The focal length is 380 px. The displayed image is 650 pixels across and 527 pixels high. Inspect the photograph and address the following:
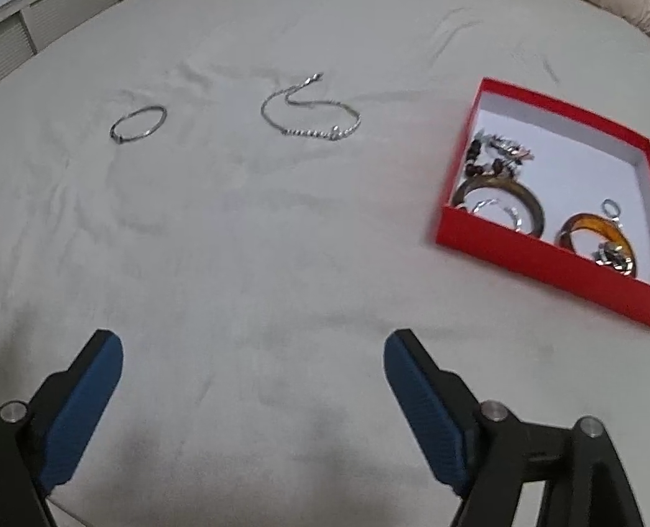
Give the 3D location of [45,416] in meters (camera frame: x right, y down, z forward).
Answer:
(-0.060, 0.037, 0.063)

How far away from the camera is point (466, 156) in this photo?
11.97 inches

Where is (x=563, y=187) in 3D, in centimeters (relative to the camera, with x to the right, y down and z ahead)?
(21.4, -6.0, 28.5)

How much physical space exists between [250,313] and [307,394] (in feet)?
0.202

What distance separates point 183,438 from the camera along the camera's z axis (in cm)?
17.9

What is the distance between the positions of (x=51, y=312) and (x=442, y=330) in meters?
0.264

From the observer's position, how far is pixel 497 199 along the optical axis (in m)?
0.277

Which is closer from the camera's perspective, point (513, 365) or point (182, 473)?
point (182, 473)

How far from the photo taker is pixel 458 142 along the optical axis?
1.064ft

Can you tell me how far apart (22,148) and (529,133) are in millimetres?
592

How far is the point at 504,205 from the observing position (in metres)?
0.273

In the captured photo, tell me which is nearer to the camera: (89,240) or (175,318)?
(175,318)

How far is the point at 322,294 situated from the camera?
23.5 centimetres

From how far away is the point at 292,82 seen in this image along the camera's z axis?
39.5 centimetres

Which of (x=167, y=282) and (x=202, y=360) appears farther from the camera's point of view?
(x=167, y=282)

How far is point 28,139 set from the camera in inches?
14.53

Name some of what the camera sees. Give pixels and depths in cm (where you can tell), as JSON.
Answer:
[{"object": "dark round bangle", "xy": [501, 198]}, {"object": "red box", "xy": [563, 260], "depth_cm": 21.2}, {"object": "amber bangle", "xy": [597, 236]}]

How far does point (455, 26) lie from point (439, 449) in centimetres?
64.5
